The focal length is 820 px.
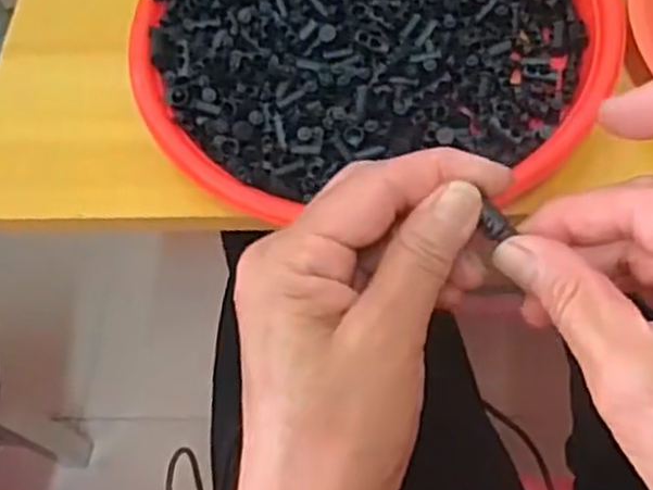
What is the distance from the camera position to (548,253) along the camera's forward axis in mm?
242

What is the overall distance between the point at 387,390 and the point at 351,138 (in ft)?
0.60

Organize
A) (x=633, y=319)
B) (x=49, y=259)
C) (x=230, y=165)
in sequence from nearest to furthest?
(x=633, y=319) → (x=230, y=165) → (x=49, y=259)

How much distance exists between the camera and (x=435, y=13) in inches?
16.45

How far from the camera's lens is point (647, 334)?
215 millimetres

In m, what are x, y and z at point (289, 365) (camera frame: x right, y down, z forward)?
(-0.009, 0.033, 0.228)

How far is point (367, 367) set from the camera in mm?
225

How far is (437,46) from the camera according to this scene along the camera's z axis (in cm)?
40.7

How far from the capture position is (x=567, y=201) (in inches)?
9.81

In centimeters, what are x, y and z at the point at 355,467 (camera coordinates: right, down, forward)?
(0.8, 6.0, 22.4)

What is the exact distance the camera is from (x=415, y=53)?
0.40m

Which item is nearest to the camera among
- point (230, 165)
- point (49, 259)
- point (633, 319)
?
point (633, 319)

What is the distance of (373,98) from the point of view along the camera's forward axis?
39.7 centimetres

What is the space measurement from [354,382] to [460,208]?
63 mm

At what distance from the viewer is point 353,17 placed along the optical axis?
415 millimetres

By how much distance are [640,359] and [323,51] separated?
0.811ft

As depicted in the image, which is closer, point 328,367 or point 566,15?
point 328,367

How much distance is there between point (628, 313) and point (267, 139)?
8.24 inches

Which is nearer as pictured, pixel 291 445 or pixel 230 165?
pixel 291 445

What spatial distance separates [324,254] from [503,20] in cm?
22.8

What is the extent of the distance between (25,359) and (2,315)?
53 mm

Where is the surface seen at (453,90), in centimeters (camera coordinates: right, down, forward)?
(6.3, -7.6, 39.7)

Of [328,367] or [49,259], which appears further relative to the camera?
[49,259]
